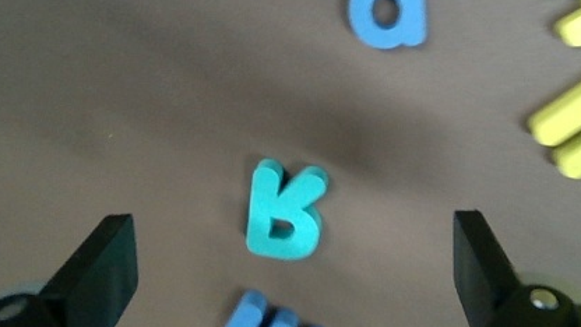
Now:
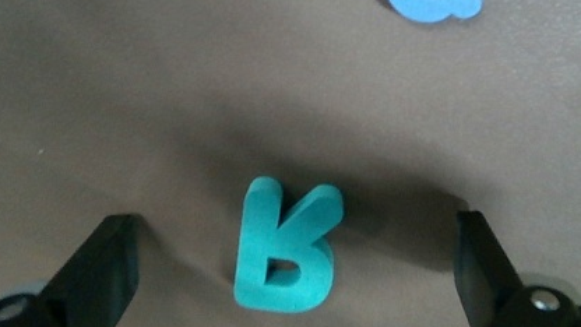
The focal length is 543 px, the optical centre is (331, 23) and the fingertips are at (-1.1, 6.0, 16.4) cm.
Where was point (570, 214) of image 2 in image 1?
[503, 195]
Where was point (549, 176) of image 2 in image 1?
[485, 165]
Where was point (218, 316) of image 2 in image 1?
[235, 260]
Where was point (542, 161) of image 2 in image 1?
[479, 153]
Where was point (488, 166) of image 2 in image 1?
[437, 156]
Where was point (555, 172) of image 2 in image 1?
[489, 162]
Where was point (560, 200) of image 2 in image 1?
[495, 184]
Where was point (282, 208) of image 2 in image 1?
[281, 182]
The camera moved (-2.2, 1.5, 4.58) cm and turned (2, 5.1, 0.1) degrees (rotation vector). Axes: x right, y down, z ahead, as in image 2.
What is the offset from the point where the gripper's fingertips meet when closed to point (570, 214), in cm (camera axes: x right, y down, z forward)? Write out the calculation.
Match in image 1: (503, 195)
Lens distortion: small
Without the rotation = (503, 195) rotated by (-2, -5.1, -0.1) degrees = (453, 211)
Parallax in x = 453 − 570 = -117 px
Pixels from centre = 453 − 331 = 122 px
Depth = (focal length × move right − pixels from centre × move ahead) ÷ parallax = (543 × (-2.2) − 122 × 4.58) ÷ (-117) = (-1194.6 − 558.76) ÷ (-117) = -1753.36 ÷ (-117) = 15.0 cm
Right of the camera = (x − centre x) × depth ÷ focal length = (570 − 331) × 15.0 ÷ 543 = 6.6 cm
Down from the camera = (y − centre y) × depth ÷ focal length = (214 − 23) × 15.0 ÷ 543 = 5.3 cm
From the fingertips = (right, down, depth) − fingertips = (6.6, 5.3, 15.0) − (-1.1, 6.0, 16.4) = (7.7, -0.7, -1.4) cm
Between the fingers? no
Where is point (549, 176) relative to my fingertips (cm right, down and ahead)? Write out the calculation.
Match in image 1: (485, 165)
Lens distortion: small
Without the rotation = (485, 165) rotated by (-2, -5.1, -0.1) degrees = (435, 182)
Parallax in x = 435 − 549 = -114 px
Pixels from centre = 435 − 331 = 104 px
Depth = (focal length × move right − pixels from centre × move ahead) ÷ parallax = (543 × (-2.2) − 104 × 4.58) ÷ (-114) = (-1194.6 − 476.32) ÷ (-114) = -1670.92 ÷ (-114) = 14.7 cm
Right of the camera = (x − centre x) × depth ÷ focal length = (549 − 331) × 14.7 ÷ 543 = 5.9 cm
Down from the camera = (y − centre y) × depth ÷ focal length = (176 − 23) × 14.7 ÷ 543 = 4.1 cm
From the fingertips = (right, down, depth) − fingertips = (5.9, 4.1, 14.7) − (-1.1, 6.0, 16.4) = (7.0, -1.9, -1.7) cm
Between the fingers? no
